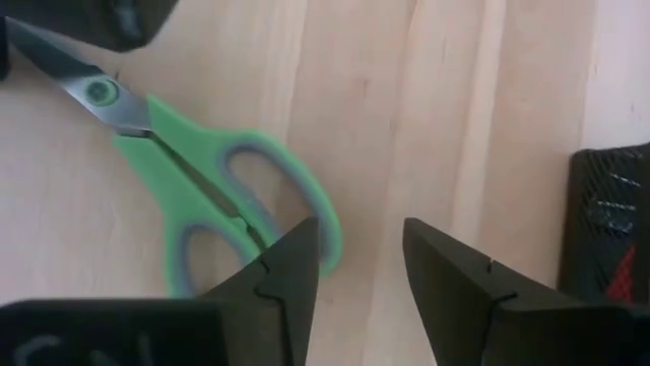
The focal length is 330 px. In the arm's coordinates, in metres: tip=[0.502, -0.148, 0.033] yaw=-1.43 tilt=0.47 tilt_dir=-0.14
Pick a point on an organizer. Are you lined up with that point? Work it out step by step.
Organizer: at (609, 224)
Where the gripper would land: (336, 231)
Offset right in the picture ≈ 0.112 m
Offset up in the picture ≈ 0.003 m
Picture right, in the arm's axes = (cos(yaw), sin(yaw)) = (cos(-1.43), sin(-1.43)) = (0.140, -0.990)
Picture up, in the arm's axes = (-sin(yaw), cos(yaw)) = (0.990, 0.140)
Move = offset right × picture right + offset up × picture up = 0.112 × (0.140, -0.990) + 0.003 × (0.990, 0.140) = (0.019, -0.110) m
New position = tip + move = (0.502, -0.148) + (0.019, -0.110) = (0.521, -0.258) m
Length of the move = √(0.019² + (-0.110)²) = 0.112 m
Lined up (within 0.02 m)? 0.112 ≥ 0.02, so no
